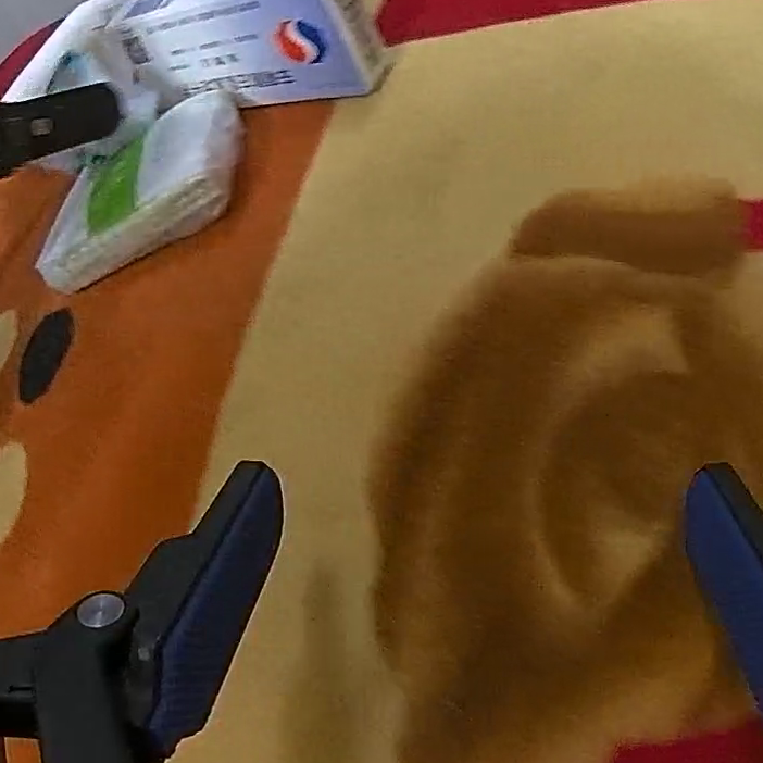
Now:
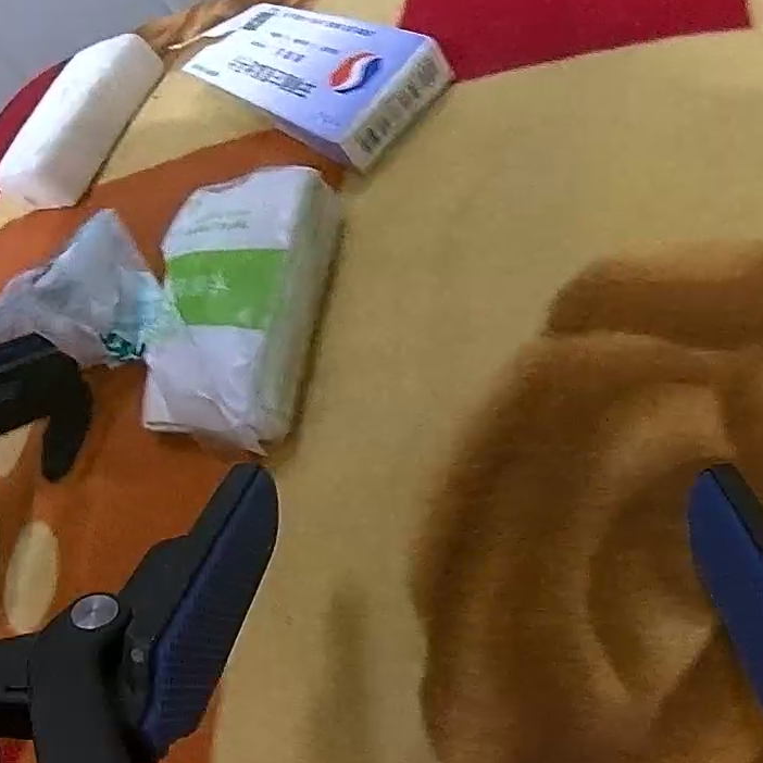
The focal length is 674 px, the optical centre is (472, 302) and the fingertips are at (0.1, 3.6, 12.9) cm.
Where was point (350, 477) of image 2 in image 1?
[315, 388]
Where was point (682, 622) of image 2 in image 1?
[632, 532]
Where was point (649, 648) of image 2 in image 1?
[599, 554]
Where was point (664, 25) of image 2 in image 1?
out of view
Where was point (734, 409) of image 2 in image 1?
[689, 329]
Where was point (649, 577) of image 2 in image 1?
[601, 486]
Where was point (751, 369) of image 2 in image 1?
[708, 293]
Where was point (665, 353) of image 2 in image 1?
[625, 277]
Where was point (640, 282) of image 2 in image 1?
[603, 212]
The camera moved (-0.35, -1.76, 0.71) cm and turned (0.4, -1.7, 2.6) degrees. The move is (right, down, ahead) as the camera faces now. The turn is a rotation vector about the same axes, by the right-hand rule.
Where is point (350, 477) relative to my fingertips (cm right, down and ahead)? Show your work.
In image 1: (315, 388)
Lens distortion: small
Without the rotation = (315, 388) rotated by (-0.4, 1.7, -2.6) degrees = (340, 399)
Parallax in y = 399 - 477 = -78 px
Pixels from centre = 399 - 302 = 97 px
Depth = (focal length * move down - pixels from centre * move ahead) / parallax = (674 * (-1.76) - 97 * 0.71) / (-78) = (-1186.24 - 68.87) / (-78) = -1255.11 / (-78) = 16.1 cm
Right of the camera ≈ -3.0 cm
Down from the camera ≈ 4.4 cm
From the fingertips = (right, down, depth) - fingertips = (-3.0, 4.4, 16.1) - (0.1, 3.6, 12.9) = (-3.1, 0.8, 3.2) cm
Between the fingers? no
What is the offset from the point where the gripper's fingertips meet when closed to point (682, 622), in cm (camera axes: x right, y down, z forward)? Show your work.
In image 1: (632, 532)
Lens distortion: too large to triangulate
Depth by eye ≈ 11.3 cm
Right of the camera ≈ 4.0 cm
Down from the camera ≈ 6.1 cm
From the fingertips = (right, down, depth) - fingertips = (4.0, 6.1, 11.3) - (0.1, 3.6, 12.9) = (3.9, 2.5, -1.6) cm
Between the fingers? no
